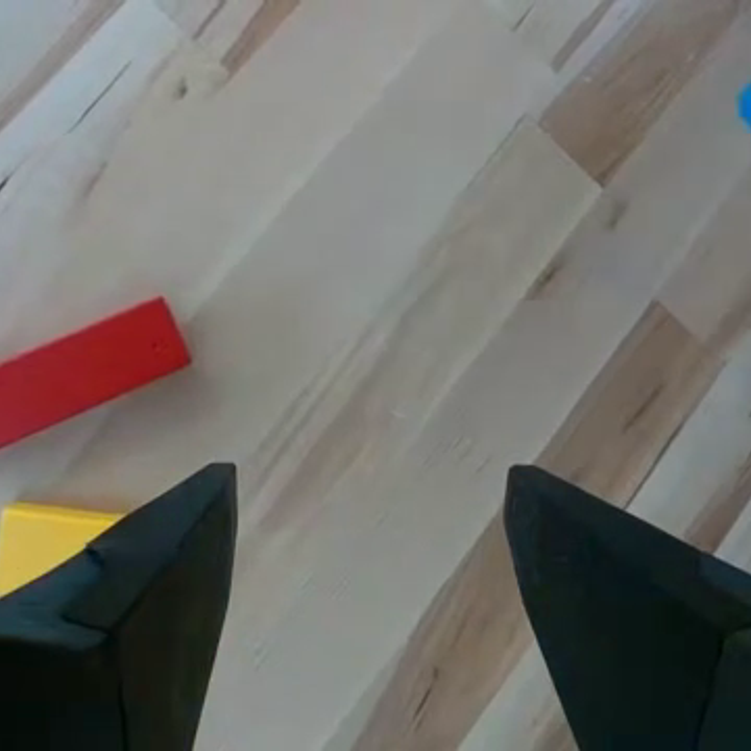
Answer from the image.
From which side should air be blown at the yellow block at pixel (46,533) to move it toward the photo's middle, left or right?
Answer:
left
If the photo is rotated 90 degrees clockwise, which ends up farther right: the red block at pixel (17,397) or the yellow block at pixel (46,533)?
Answer:
the red block
